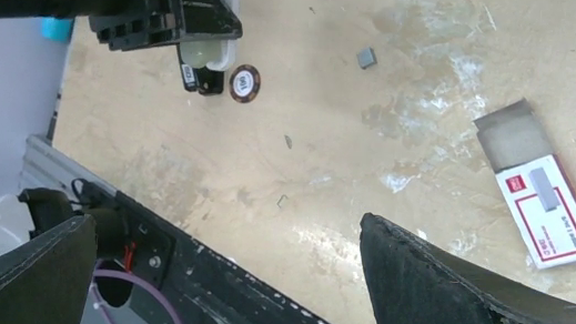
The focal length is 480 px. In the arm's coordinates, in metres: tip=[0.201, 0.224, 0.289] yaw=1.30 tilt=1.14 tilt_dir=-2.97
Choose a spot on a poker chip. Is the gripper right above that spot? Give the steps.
Poker chip: at (244, 78)
Going straight down, the gripper lands at: (482, 244)
Error right in the picture ≈ -0.210 m
Error up in the picture ≈ 0.170 m
Picture right, in the arm's axes = (cos(yaw), sin(yaw)) = (cos(1.30), sin(1.30)) = (0.267, 0.964)
Picture up, in the arm's axes = (-sin(yaw), cos(yaw)) = (-0.964, 0.267)
Move = error right * picture right + error up * picture up = -0.210 * (0.267, 0.964) + 0.170 * (-0.964, 0.267) = (-0.220, -0.157) m
New position = tip + move = (0.201, 0.224) + (-0.220, -0.157) = (-0.019, 0.067) m
Length of the move = sqrt((-0.220)^2 + (-0.157)^2) = 0.270 m
Lined up (within 0.02 m)? 0.270 >= 0.02, so no
